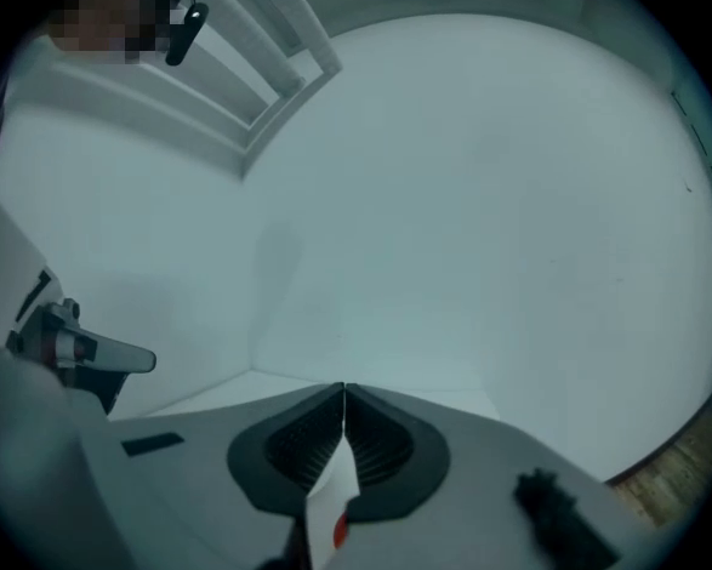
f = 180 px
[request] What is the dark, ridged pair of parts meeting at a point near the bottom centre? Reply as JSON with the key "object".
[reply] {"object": "gripper fingertips"}
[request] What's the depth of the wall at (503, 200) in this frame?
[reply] ~361mm
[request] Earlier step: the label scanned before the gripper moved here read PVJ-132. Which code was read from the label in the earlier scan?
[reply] PVJ-132
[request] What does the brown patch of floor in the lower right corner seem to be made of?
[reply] It looks like wood, or something with a wood-grain finish.
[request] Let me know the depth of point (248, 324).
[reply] ~636mm
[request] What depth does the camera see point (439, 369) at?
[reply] ~408mm
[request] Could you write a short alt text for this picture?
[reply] A fisheye view from a gripper with black ridged fingertips facing a plain, pale surface.
